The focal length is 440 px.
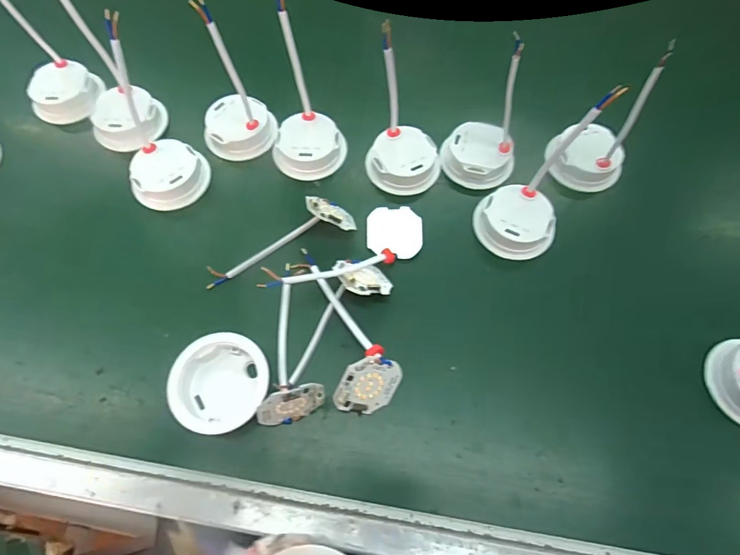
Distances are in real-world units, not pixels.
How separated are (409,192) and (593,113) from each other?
170mm

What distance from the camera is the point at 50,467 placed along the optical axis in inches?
12.24

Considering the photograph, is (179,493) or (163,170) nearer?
(179,493)

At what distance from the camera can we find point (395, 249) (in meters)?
0.392

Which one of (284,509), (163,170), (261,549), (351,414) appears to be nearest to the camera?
(261,549)

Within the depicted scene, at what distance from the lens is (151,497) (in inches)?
12.03

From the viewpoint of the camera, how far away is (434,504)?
1.046 feet

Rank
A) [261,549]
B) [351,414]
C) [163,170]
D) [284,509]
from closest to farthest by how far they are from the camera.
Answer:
[261,549], [284,509], [351,414], [163,170]

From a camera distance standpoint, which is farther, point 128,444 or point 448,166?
point 448,166

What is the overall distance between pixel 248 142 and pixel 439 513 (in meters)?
0.364

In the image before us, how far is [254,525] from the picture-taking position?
0.968ft

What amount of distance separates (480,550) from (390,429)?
0.097 metres

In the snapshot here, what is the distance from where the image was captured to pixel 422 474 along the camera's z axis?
0.323m

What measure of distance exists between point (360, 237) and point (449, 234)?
0.086m

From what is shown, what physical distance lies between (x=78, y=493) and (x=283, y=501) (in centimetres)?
14.2

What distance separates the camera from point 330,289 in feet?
1.216

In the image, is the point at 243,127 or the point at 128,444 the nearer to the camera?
the point at 128,444

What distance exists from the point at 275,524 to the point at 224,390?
103 mm

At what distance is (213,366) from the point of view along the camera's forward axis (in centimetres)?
34.8

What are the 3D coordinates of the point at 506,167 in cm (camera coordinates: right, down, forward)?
(13.2, -10.7, 42.5)

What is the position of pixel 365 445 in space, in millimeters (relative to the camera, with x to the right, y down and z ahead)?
(-3, 128, 332)

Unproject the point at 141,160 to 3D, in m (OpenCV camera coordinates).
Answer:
(-0.213, -0.109, 0.408)

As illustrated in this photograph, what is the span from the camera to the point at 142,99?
43.1 centimetres
